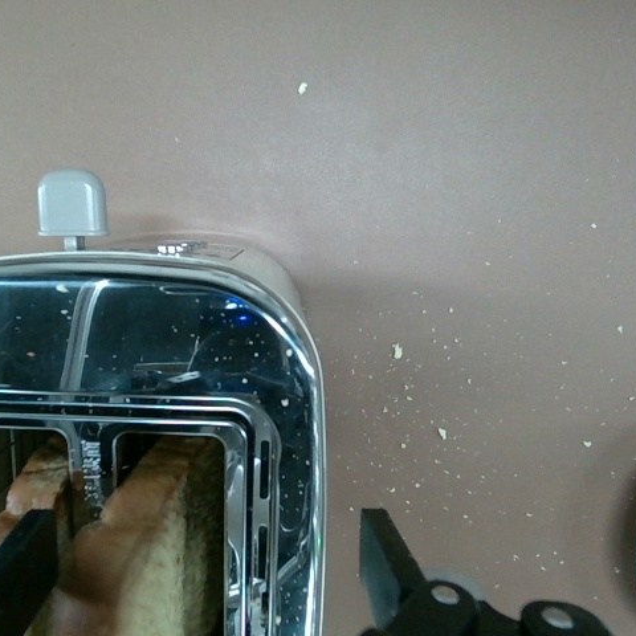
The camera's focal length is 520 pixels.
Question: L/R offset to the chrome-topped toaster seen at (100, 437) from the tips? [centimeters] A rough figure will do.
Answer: That's 4 cm left.

